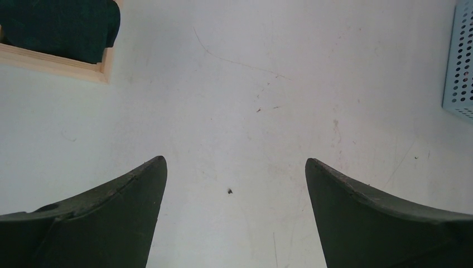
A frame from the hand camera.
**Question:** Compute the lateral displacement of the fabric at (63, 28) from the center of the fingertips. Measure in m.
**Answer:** Looks like 0.139 m to the left.

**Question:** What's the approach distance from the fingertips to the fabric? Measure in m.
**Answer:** 0.108 m along the approach axis.

